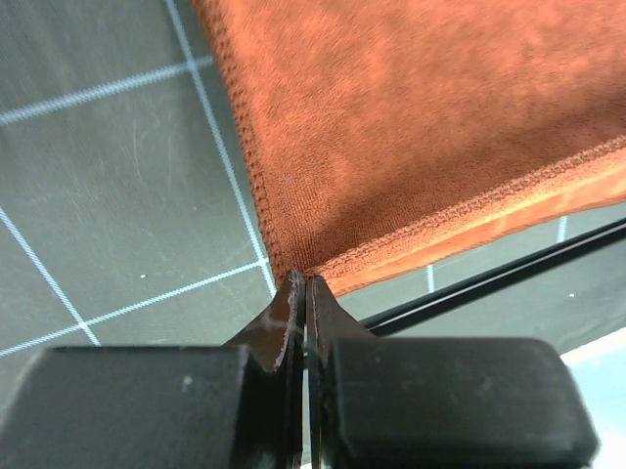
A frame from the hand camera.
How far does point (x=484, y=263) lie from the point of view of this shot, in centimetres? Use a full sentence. Measured from the camera, point (x=484, y=263) is 27 centimetres away.
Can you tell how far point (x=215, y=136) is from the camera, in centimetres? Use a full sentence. The camera sees point (x=215, y=136) at a depth of 18 centimetres.
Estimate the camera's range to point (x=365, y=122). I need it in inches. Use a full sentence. Along the camera's viewing axis, point (x=365, y=122) is 7 inches out.
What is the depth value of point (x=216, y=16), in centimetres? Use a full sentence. The z-distance from the camera to point (x=216, y=16) is 15 centimetres.
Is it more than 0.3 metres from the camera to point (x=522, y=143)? No
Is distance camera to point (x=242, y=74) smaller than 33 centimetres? Yes
